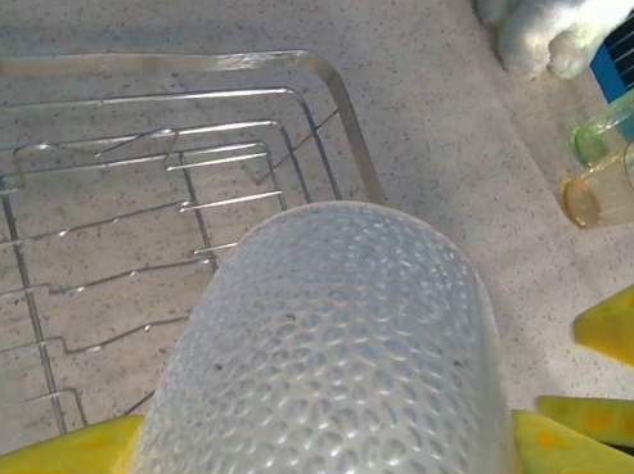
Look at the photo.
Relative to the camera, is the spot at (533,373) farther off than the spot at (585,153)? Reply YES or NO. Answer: NO.
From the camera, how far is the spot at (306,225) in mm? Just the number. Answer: 94
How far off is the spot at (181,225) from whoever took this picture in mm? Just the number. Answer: 351
